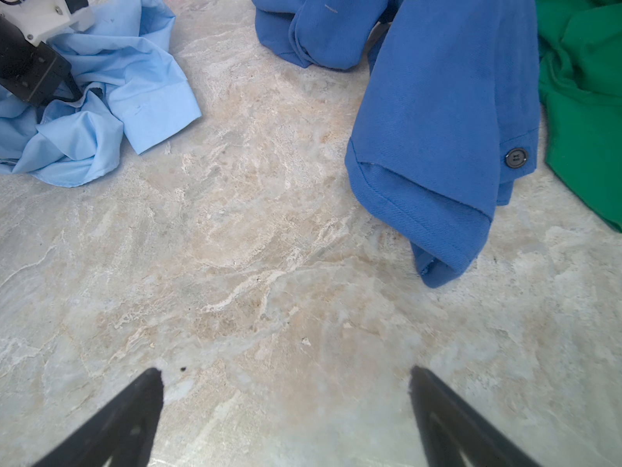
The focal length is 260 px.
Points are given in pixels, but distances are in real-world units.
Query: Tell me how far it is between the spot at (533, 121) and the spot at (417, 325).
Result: 23.7 centimeters
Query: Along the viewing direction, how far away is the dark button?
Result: 29.4 centimeters
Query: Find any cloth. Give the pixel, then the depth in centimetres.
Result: (135, 81), 34.8 centimeters
